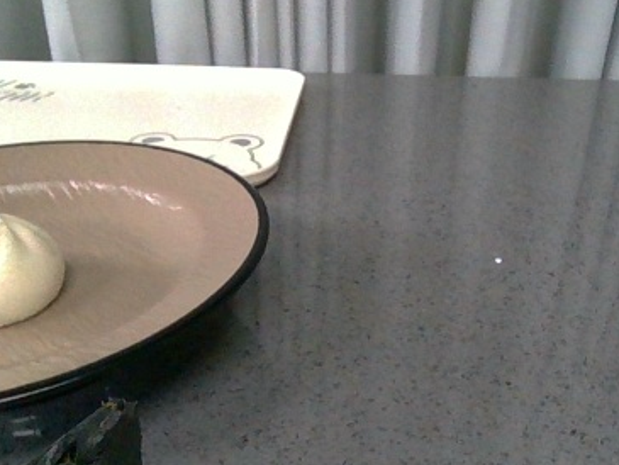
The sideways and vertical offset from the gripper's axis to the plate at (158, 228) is 10.0 centimeters left and 8.0 centimeters down.
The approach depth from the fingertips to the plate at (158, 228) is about 22.5 centimeters.
